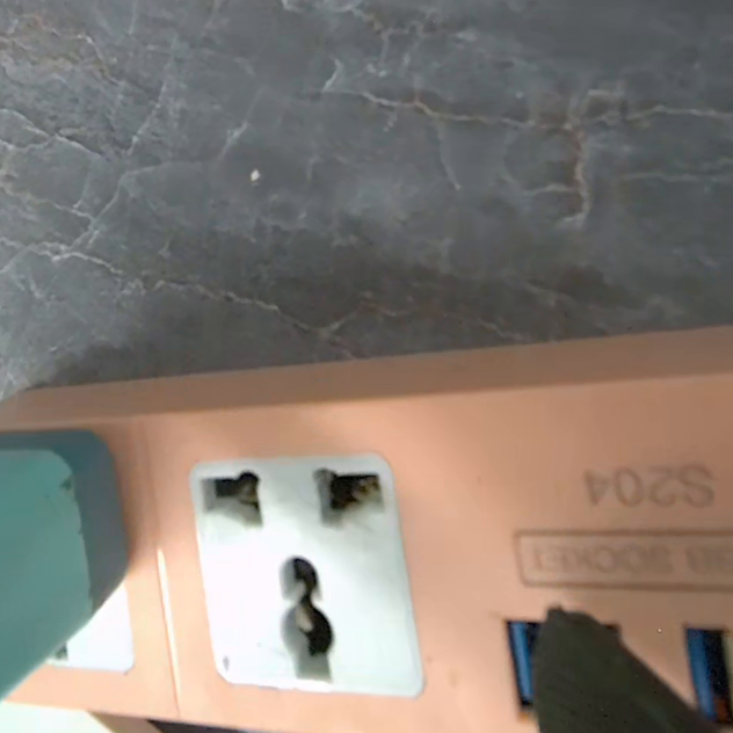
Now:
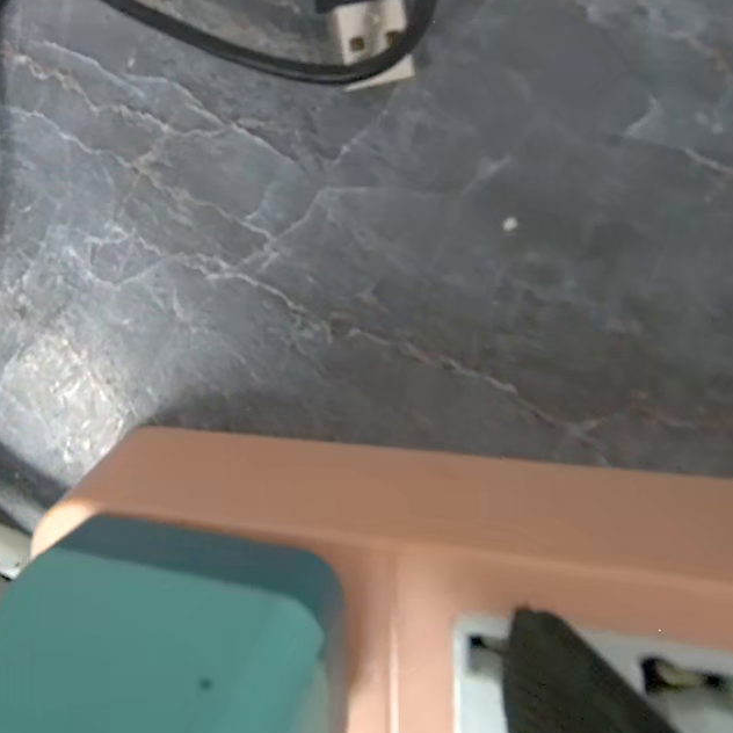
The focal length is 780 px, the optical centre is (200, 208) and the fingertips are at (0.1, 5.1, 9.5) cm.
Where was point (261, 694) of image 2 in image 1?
[6, 503]
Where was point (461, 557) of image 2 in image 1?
[186, 419]
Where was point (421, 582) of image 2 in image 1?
[163, 444]
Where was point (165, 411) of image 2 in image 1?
[35, 376]
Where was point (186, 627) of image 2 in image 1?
out of view
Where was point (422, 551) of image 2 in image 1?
[161, 419]
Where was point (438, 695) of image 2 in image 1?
[187, 535]
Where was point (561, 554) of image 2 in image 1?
[252, 404]
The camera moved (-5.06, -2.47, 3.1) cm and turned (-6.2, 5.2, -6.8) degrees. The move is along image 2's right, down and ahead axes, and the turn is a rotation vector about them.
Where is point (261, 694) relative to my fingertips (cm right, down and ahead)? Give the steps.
In image 1: (6, 503)
Lens distortion: small
Without the rotation = (6, 503) rotated by (6.2, -5.2, 6.8) degrees = (-92, 388)
Disparity in x = -92 - 261 = -353 px
Pixels from centre = -92 - 200 = -292 px
Depth = (focal length * move right - pixels from centre * move ahead) / disparity = (780 * (-5.06) - (-292) * 3.1) / (-353) = (-3946.8 - (-905.2)) / (-353) = -3041.6 / (-353) = 8.6 cm
Right of the camera: about 0.7 cm
Down from the camera: about 5.0 cm
From the fingertips = (right, down, depth) - fingertips = (0.7, 5.0, 8.6) - (0.1, 5.1, 9.5) = (0.6, -0.1, -0.9) cm
Would the fingertips close on that exact spot? yes
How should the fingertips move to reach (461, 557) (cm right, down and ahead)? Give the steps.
In image 1: (186, 419)
Lens distortion: small
Without the rotation = (186, 419) rotated by (6.2, -5.2, 6.8) degrees = (96, 325)
Disparity in x = 96 - 461 = -365 px
Pixels from centre = 96 - 200 = -104 px
Depth = (focal length * move right - pixels from centre * move ahead) / disparity = (780 * (-5.06) - (-104) * 3.1) / (-365) = (-3946.8 - (-322.4)) / (-365) = -3624.4 / (-365) = 9.9 cm
Right of the camera: about 3.3 cm
Down from the camera: about 4.2 cm
From the fingertips = (right, down, depth) - fingertips = (3.3, 4.2, 9.9) - (0.1, 5.1, 9.5) = (3.2, -0.9, 0.4) cm
Would the fingertips close on that exact spot? maybe
